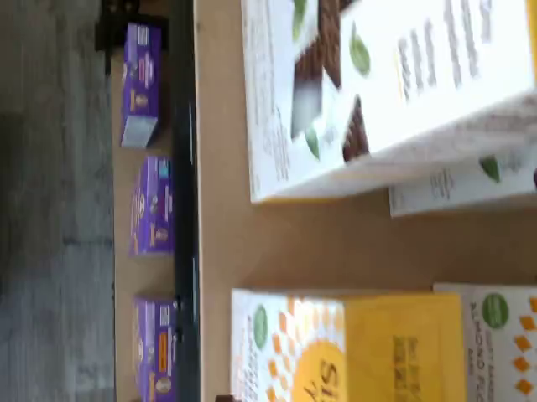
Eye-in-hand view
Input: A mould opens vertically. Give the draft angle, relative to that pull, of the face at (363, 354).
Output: 83°.
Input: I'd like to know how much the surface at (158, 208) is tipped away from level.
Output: 1°.
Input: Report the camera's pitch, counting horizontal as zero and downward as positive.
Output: 70°.
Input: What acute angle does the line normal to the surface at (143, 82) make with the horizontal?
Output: 87°.
